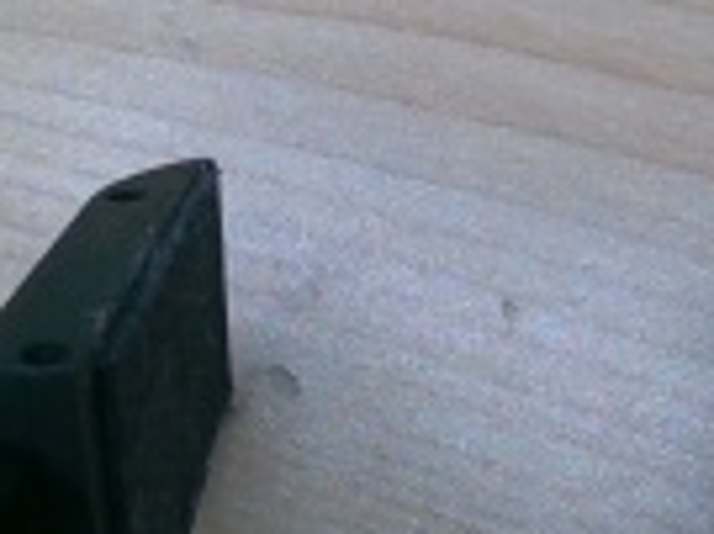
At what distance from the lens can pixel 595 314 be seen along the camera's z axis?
113 millimetres

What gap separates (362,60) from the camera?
12.7cm

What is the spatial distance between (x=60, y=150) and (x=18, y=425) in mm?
60

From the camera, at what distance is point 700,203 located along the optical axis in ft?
0.385

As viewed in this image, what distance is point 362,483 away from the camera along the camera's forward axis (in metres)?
0.107

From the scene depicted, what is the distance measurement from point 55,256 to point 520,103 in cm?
6.0

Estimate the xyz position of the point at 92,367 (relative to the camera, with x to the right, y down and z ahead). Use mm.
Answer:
(-15, 6, 68)

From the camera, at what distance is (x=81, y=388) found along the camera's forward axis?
6.8cm

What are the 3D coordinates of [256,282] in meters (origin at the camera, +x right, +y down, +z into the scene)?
(-0.010, 0.001, 0.116)

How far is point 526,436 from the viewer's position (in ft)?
0.353

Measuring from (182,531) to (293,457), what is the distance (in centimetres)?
2.1

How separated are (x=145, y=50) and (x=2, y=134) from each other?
1.8cm

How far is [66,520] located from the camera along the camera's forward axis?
0.070 m

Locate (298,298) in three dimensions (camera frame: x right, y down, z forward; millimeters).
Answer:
(-6, 3, 115)

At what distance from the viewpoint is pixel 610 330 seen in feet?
0.367

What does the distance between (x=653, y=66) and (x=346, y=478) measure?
57 mm

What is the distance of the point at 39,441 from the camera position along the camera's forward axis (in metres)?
0.068
